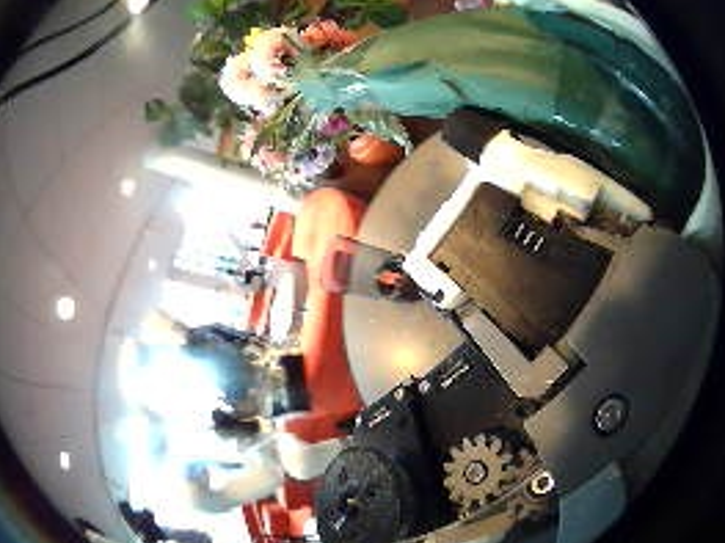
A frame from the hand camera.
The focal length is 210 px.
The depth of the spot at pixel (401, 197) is 0.67 meters.
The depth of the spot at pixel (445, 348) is 0.44 meters.
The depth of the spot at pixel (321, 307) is 1.23 meters.
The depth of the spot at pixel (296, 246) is 2.66 meters.
